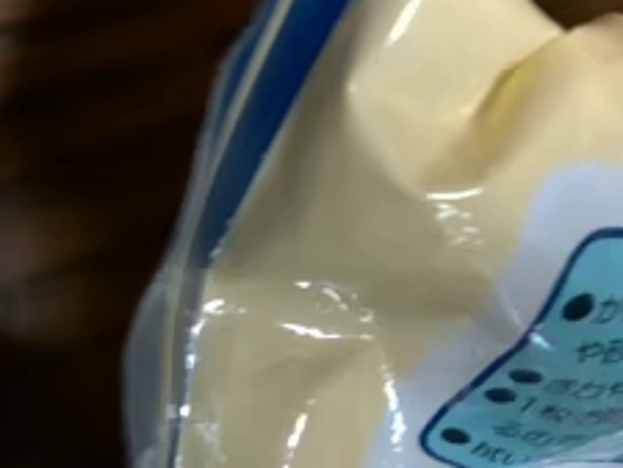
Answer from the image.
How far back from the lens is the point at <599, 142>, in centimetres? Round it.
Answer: Estimated at 7 cm.
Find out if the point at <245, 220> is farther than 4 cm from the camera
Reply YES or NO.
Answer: YES.
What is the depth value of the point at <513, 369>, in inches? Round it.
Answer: Depth: 3 in.
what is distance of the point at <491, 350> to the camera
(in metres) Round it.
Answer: 0.07 m.
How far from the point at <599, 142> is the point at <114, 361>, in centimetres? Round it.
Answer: Close to 5 cm.
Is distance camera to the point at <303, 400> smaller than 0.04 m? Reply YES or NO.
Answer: NO.
